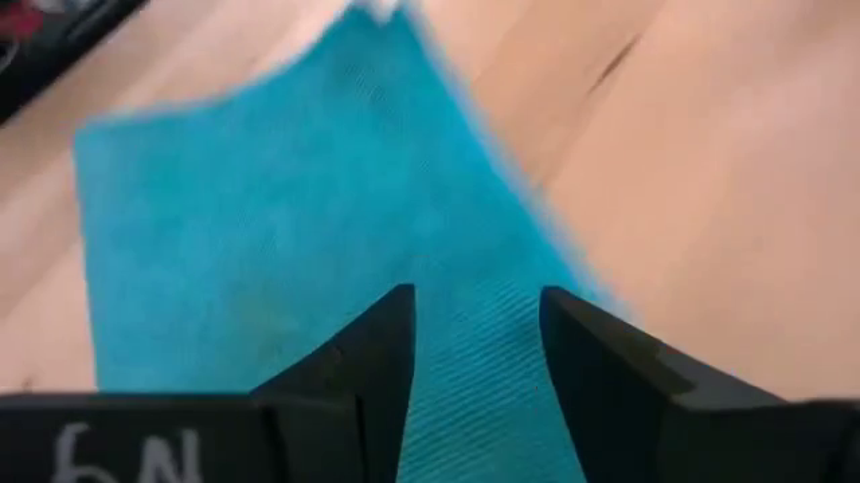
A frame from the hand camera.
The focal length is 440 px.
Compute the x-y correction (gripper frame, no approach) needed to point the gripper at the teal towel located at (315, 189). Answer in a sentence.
Go 2.0 inches left and 0.8 inches up.
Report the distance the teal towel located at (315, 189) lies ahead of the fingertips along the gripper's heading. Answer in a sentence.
I'd say 2.0 inches.
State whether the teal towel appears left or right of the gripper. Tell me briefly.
Confirmed: left.
